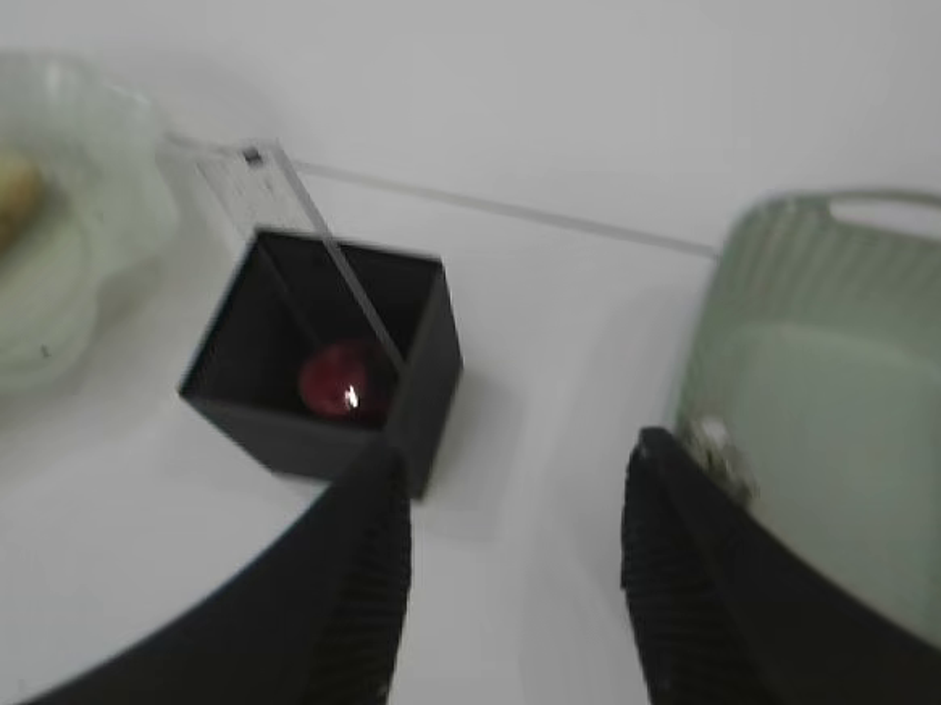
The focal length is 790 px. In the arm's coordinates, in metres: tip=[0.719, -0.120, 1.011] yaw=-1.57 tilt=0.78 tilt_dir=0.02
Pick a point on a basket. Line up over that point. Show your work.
Basket: at (838, 417)
Where the gripper would land: (509, 532)
Error right in the image ≈ 0.152 m
Error up in the image ≈ 0.050 m
Image right, in the arm's axes = (cos(yaw), sin(yaw)) = (cos(-1.57), sin(-1.57)) = (0.001, -1.000)
Image up, in the arm's axes = (-sin(yaw), cos(yaw)) = (1.000, 0.001)
Move = error right × image right + error up × image up = 0.152 × (0.001, -1.000) + 0.050 × (1.000, 0.001) = (0.050, -0.152) m
Target = tip + move = (0.719, -0.120) + (0.050, -0.152) = (0.769, -0.272) m
Length of the move = √(0.050² + (-0.152)²) = 0.160 m
Lined up before the move (within 0.02 m)? 0.160 ≥ 0.02, so no
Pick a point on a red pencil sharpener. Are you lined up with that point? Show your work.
Red pencil sharpener: at (341, 379)
Where the gripper would land: (509, 532)
Error right in the image ≈ -0.071 m
Error up in the image ≈ 0.061 m
Image right, in the arm's axes = (cos(yaw), sin(yaw)) = (cos(-1.57), sin(-1.57)) = (0.001, -1.000)
Image up, in the arm's axes = (-sin(yaw), cos(yaw)) = (1.000, 0.001)
Move = error right × image right + error up × image up = -0.071 × (0.001, -1.000) + 0.061 × (1.000, 0.001) = (0.061, 0.071) m
Target = tip + move = (0.719, -0.120) + (0.061, 0.071) = (0.780, -0.049) m
Length of the move = √(0.061² + 0.071²) = 0.094 m
Lined up (within 0.02 m)? 0.094 ≥ 0.02, so no
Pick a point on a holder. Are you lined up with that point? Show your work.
Holder: at (259, 417)
Where the gripper would land: (509, 532)
Error right in the image ≈ -0.083 m
Error up in the image ≈ 0.033 m
Image right, in the arm's axes = (cos(yaw), sin(yaw)) = (cos(-1.57), sin(-1.57)) = (0.001, -1.000)
Image up, in the arm's axes = (-sin(yaw), cos(yaw)) = (1.000, 0.001)
Move = error right × image right + error up × image up = -0.083 × (0.001, -1.000) + 0.033 × (1.000, 0.001) = (0.033, 0.083) m
Target = tip + move = (0.719, -0.120) + (0.033, 0.083) = (0.752, -0.037) m
Length of the move = √(0.033² + 0.083²) = 0.089 m
Lined up (within 0.02 m)? 0.089 ≥ 0.02, so no
